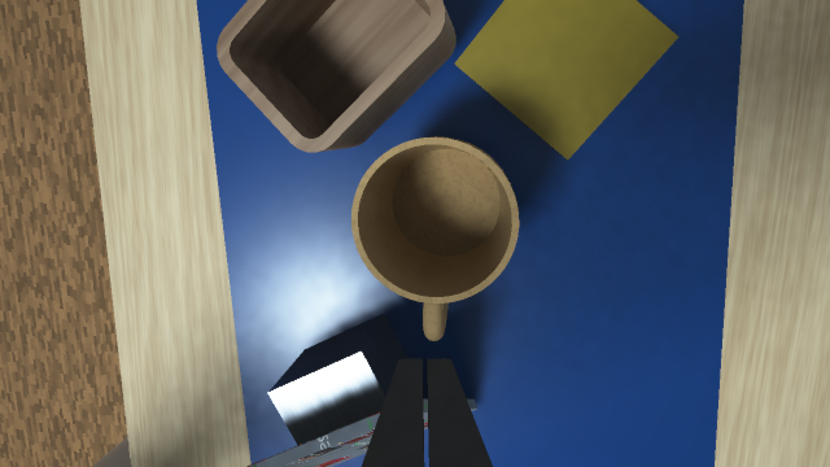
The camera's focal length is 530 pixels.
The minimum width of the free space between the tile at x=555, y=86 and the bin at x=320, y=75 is 0.2 in.
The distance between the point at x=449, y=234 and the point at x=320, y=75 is 4.5 in.
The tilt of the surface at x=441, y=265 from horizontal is 83°.
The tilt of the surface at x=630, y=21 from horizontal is 0°.
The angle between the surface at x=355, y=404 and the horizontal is 0°.
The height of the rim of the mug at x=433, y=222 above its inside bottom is 2.5 in.
